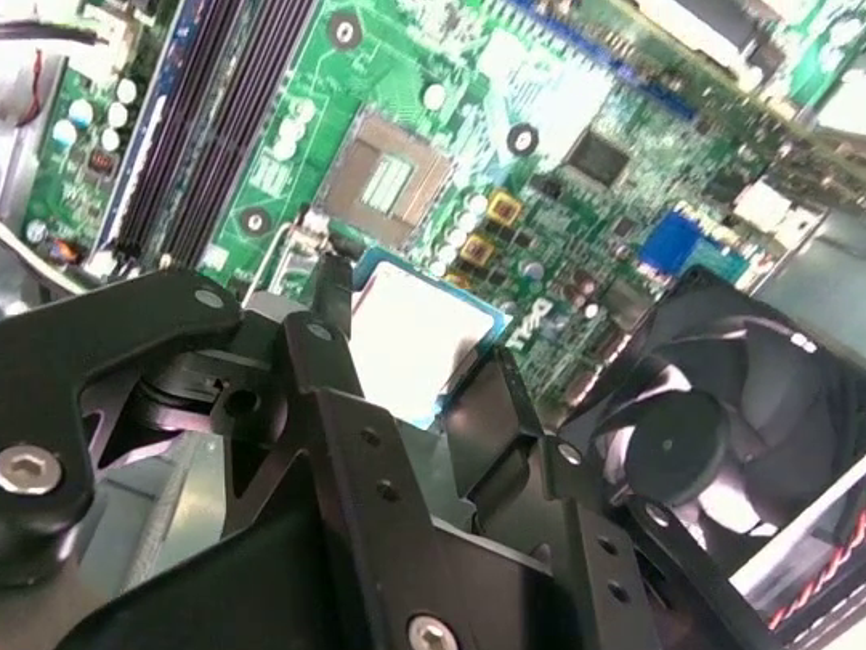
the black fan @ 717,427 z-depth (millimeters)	174
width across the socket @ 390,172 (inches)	1.5
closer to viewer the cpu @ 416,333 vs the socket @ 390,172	cpu
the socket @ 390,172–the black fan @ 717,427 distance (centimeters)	14.1
